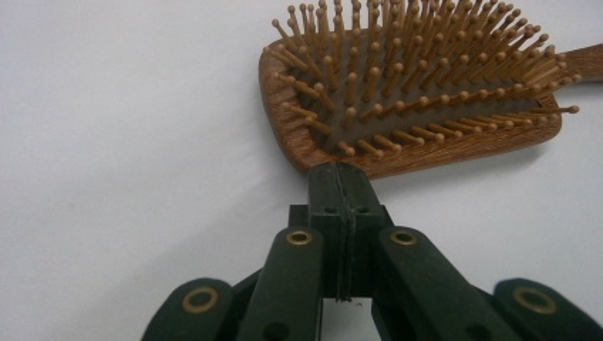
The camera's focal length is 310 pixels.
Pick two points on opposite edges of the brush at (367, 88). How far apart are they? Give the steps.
Real size ≈ 11.9 cm
Edge pixels: (262, 88), (558, 88)
Apparent size = 558 − 262 = 296 px
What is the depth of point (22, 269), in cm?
9.9
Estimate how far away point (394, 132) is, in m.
0.11
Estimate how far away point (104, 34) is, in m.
0.16
